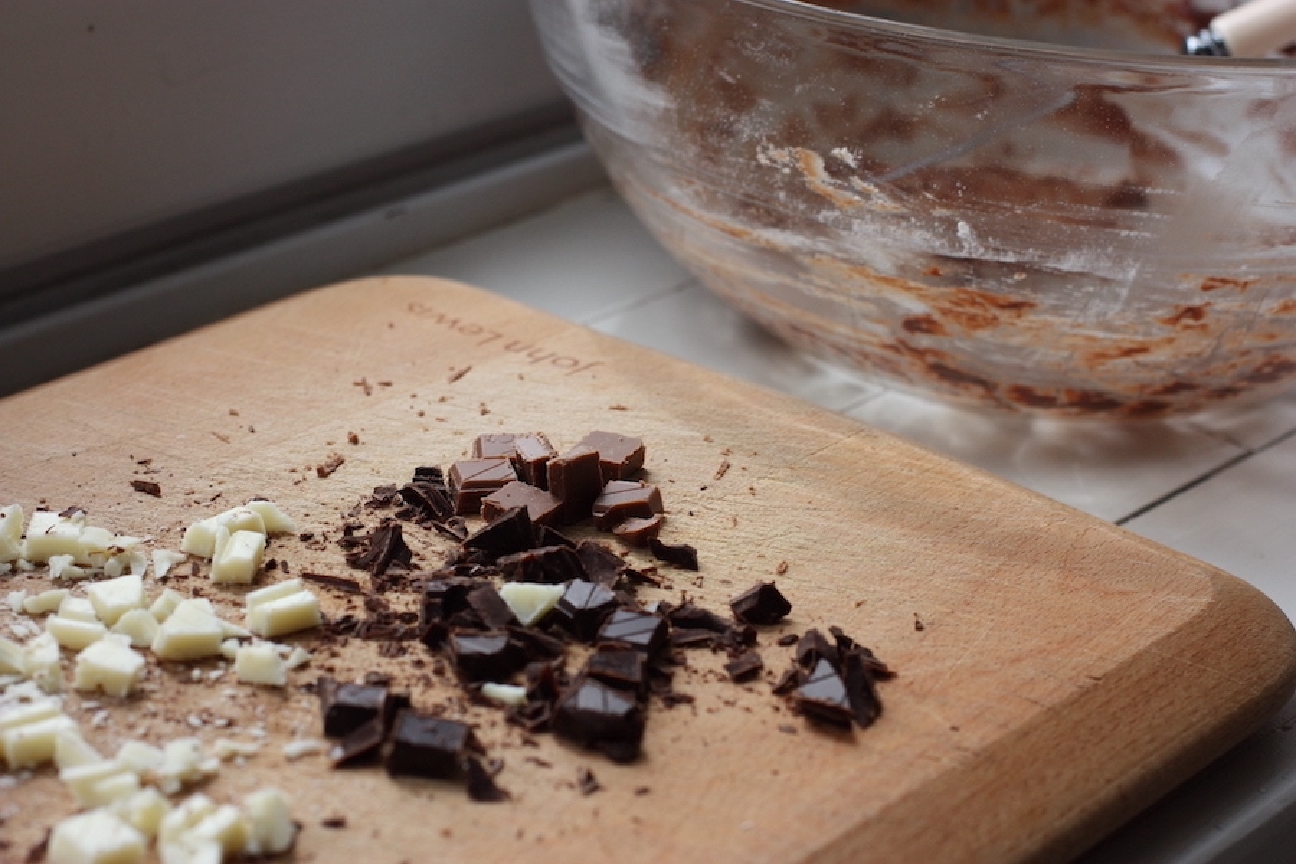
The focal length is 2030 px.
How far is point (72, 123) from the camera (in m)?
0.61
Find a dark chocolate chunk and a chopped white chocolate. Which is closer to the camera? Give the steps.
Dark chocolate chunk: pixel (429, 746), depth ≈ 42.5 cm
Chopped white chocolate: pixel (213, 523), depth ≈ 49.3 cm
Comparison: 42.5 < 49.3
Answer: dark chocolate chunk
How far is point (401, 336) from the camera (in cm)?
58.9
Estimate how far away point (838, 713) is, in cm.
43.9
